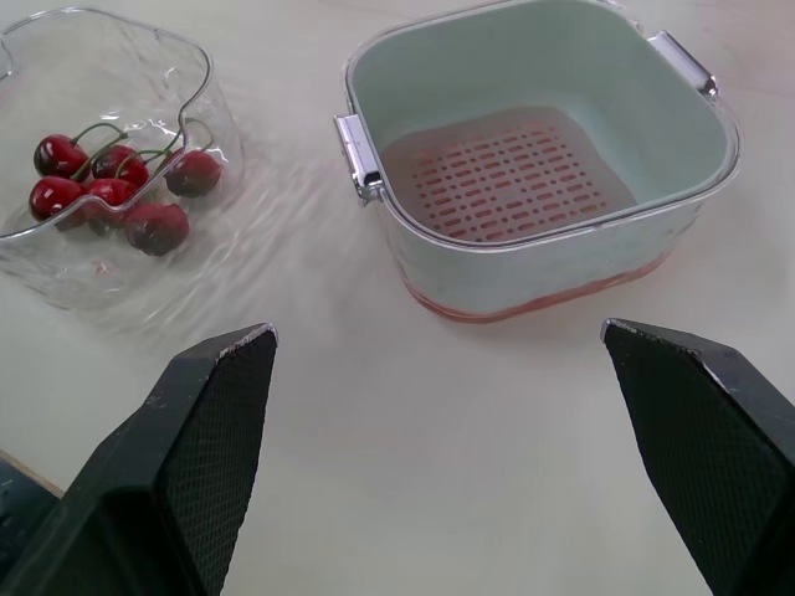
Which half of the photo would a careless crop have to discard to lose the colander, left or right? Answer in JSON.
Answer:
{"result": "right"}
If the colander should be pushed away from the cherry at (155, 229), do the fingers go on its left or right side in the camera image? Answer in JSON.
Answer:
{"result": "left"}
